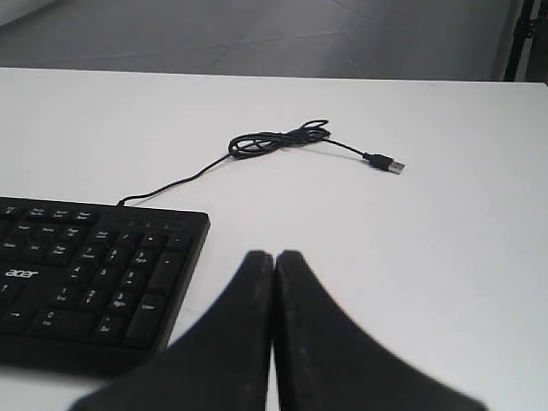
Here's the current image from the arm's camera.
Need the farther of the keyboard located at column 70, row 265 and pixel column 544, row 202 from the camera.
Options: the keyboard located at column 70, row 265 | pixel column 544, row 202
pixel column 544, row 202
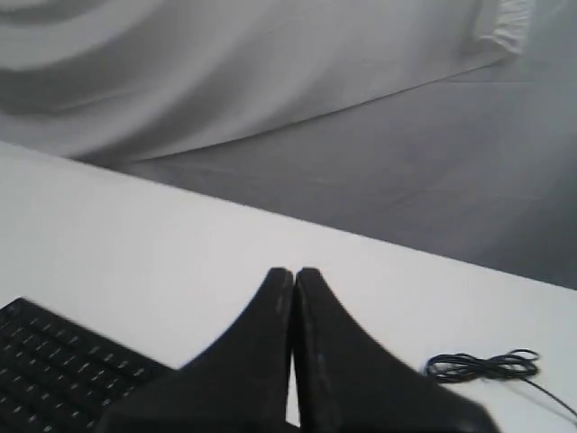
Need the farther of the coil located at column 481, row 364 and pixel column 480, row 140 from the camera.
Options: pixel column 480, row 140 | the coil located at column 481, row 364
pixel column 480, row 140
